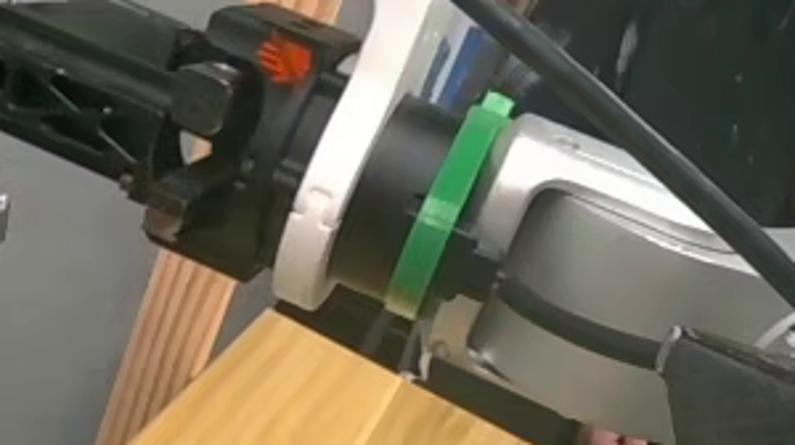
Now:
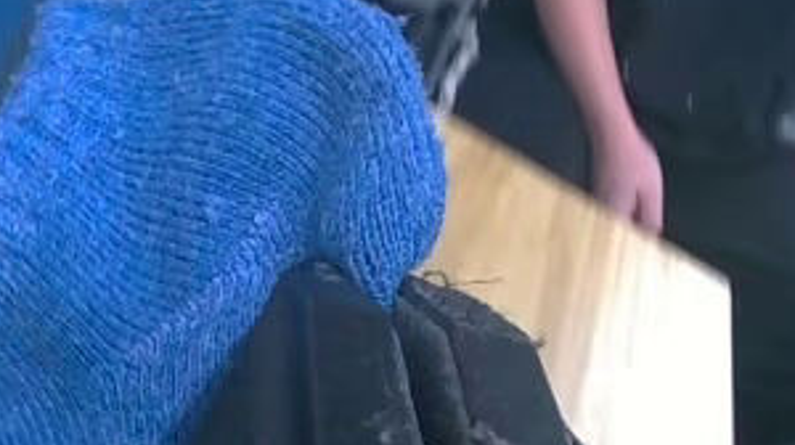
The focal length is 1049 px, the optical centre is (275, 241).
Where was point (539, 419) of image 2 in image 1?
on the gripper
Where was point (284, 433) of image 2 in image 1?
on the gripper
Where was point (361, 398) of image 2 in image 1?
on the gripper
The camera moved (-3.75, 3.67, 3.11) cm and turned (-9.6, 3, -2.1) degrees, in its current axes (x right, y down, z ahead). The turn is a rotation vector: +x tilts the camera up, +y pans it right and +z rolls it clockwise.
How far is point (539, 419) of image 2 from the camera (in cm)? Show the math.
Same point in image 1: it moves with the camera, so can't triangulate
Depth: about 7.7 cm
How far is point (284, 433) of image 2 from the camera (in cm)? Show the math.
Same point in image 1: it moves with the camera, so can't triangulate
Depth: about 6.6 cm
